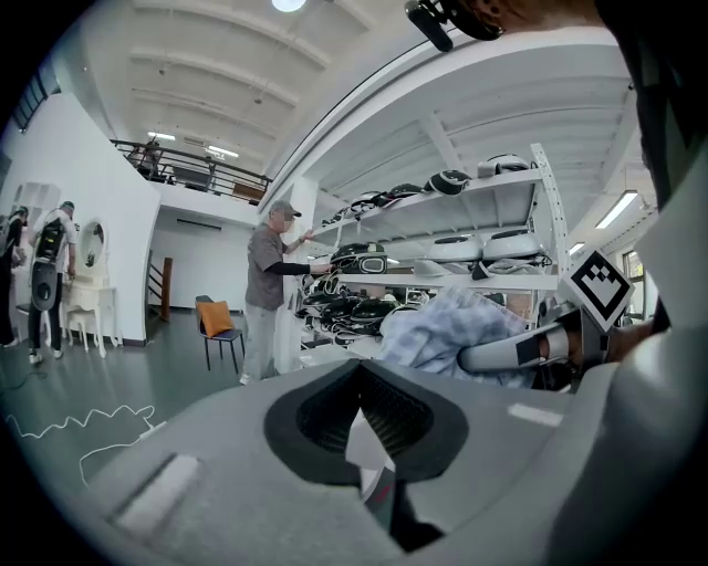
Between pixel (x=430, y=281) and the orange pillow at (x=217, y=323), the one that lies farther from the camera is the orange pillow at (x=217, y=323).
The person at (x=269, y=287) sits 120 centimetres from the camera.
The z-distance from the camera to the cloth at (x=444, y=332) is 14 centimetres.
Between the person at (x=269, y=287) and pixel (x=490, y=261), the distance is 140 centimetres.
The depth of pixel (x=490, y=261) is 64 centimetres.
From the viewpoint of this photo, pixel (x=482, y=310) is 14 centimetres away.
